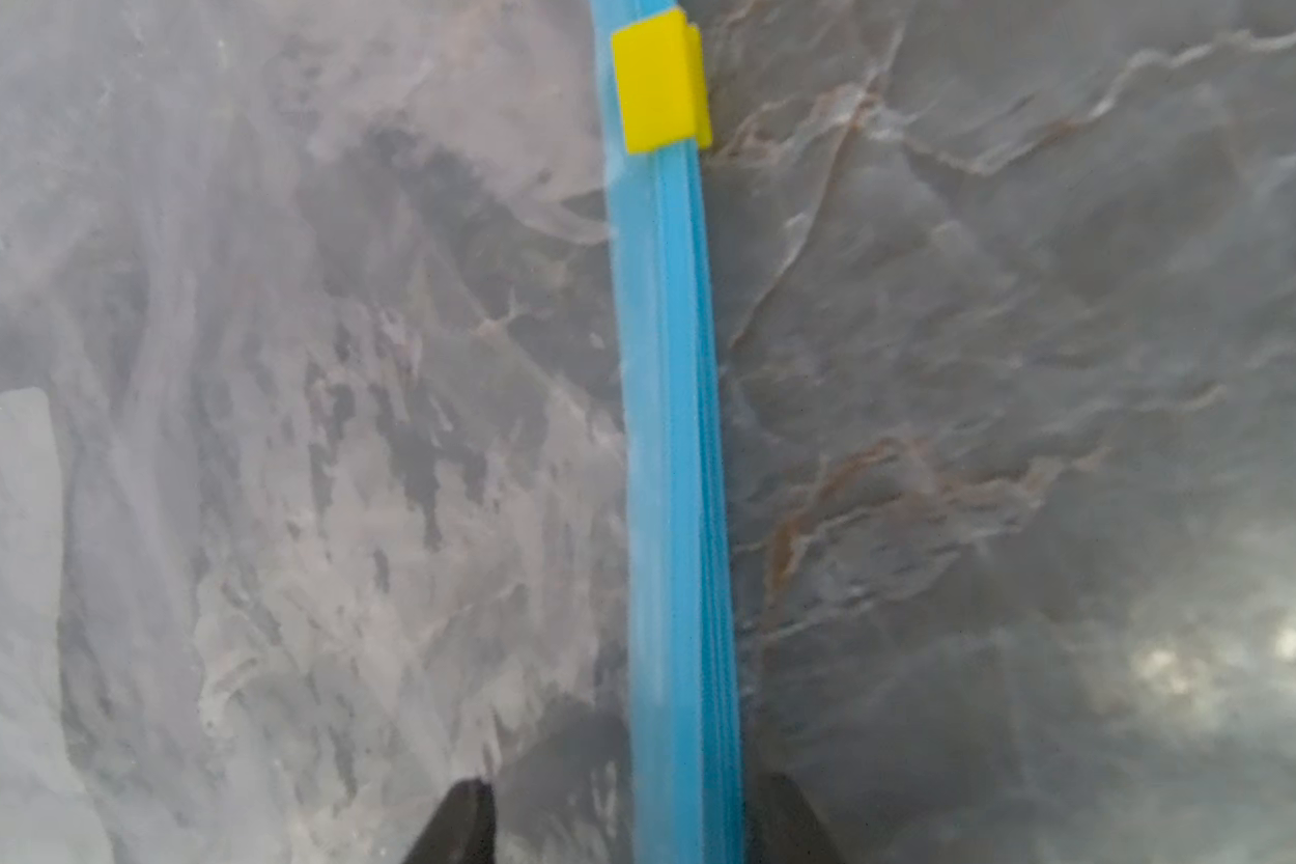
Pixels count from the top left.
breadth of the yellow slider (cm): 1
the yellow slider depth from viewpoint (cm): 9
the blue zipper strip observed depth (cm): 9
